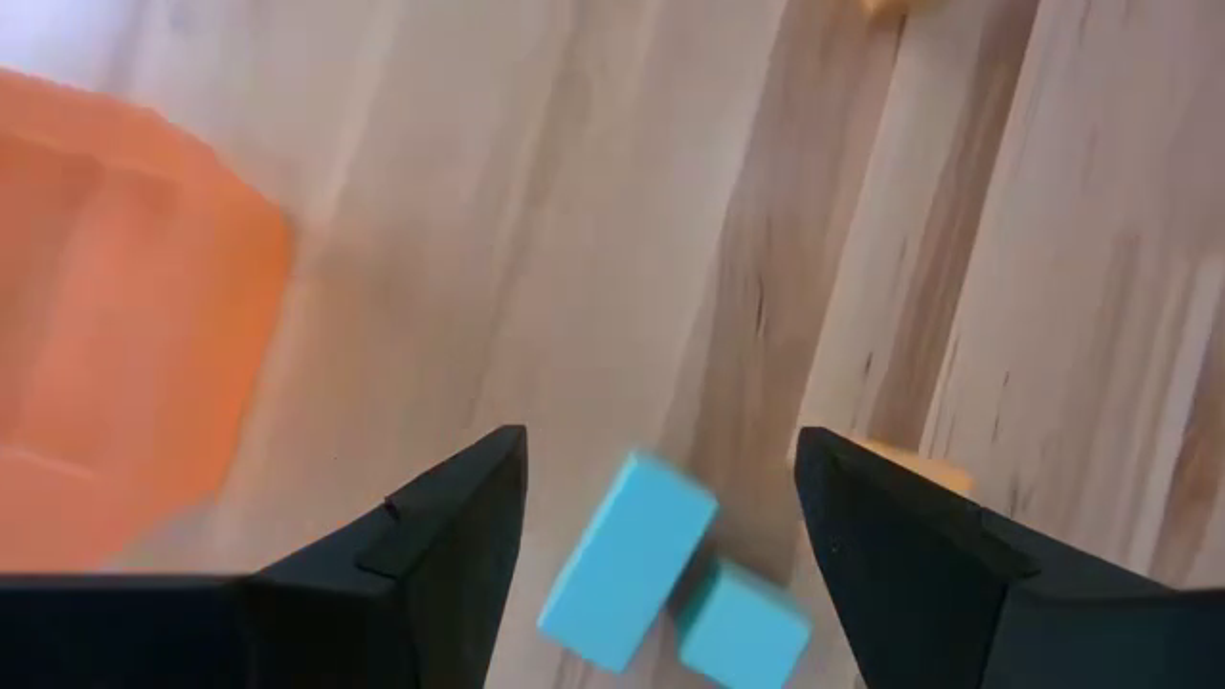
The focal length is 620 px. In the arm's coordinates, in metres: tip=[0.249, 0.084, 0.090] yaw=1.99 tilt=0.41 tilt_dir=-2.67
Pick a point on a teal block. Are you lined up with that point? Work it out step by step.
Teal block: at (653, 517)
Spot straight below the gripper: (654, 422)
Gap right in the picture: about -0.002 m
Gap up in the picture: about -0.026 m
Picture right, in the arm's axes = (cos(yaw), sin(yaw)) = (cos(1.99), sin(1.99)) = (-0.407, 0.913)
Picture up, in the arm's axes = (-sin(yaw), cos(yaw)) = (-0.913, -0.407)
Move = gap right * picture right + gap up * picture up = -0.002 * (-0.407, 0.913) + (-0.026) * (-0.913, -0.407) = (0.025, 0.009) m
New position = tip + move = (0.249, 0.084) + (0.025, 0.009) = (0.274, 0.093) m
Length of the move = sqrt(0.025^2 + 0.009^2) = 0.027 m
Lined up (within 0.02 m)? 0.027 >= 0.02, so no
